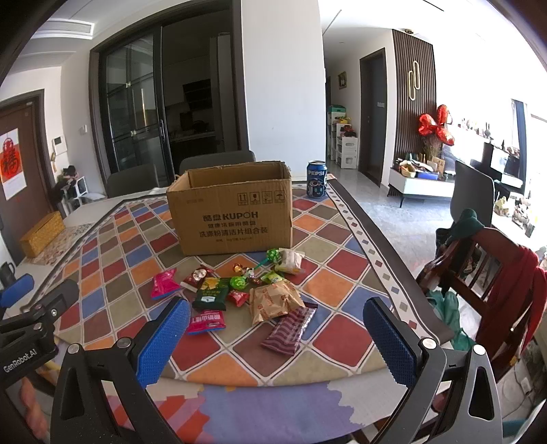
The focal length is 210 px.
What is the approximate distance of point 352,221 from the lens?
51.3 centimetres

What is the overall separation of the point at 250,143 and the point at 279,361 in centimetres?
153.8

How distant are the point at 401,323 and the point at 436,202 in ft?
10.40

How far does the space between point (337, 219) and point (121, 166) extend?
2143 mm

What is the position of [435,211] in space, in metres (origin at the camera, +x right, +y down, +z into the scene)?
(1.989, -0.295, 2.095)

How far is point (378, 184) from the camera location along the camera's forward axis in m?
2.85

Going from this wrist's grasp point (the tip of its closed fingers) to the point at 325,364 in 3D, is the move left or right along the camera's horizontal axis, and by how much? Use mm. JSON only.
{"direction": "right", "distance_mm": 58}

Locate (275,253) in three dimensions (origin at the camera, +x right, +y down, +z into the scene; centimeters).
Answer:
(-0.3, 3.4, 39.0)

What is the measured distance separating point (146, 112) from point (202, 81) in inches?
80.01

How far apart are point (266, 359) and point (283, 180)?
0.27 metres

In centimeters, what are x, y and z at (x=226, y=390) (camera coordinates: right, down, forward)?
(-6.0, 18.5, 19.6)

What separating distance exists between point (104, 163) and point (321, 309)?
2.29 meters

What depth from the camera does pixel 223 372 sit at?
213 mm

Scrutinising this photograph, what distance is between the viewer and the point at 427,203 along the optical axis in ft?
7.53

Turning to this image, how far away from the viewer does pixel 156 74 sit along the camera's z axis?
1.17 metres

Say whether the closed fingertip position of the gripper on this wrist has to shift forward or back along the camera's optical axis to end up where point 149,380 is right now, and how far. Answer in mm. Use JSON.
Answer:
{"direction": "back", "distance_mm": 74}

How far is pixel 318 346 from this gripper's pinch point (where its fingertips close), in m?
0.16

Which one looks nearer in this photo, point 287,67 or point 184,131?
point 287,67

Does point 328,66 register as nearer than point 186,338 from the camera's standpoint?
No

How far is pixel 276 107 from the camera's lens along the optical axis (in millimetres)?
1348

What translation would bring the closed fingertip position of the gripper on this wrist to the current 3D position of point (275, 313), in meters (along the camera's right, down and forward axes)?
(-0.003, 0.071, 0.149)

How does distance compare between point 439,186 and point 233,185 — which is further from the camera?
point 439,186

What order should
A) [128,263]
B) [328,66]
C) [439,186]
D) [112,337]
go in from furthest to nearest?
[328,66], [439,186], [128,263], [112,337]

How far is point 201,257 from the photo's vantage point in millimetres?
419

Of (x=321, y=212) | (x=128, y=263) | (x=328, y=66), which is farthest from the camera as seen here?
(x=328, y=66)

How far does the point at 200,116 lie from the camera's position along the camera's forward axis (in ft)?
10.18

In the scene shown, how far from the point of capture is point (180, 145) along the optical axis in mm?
3226
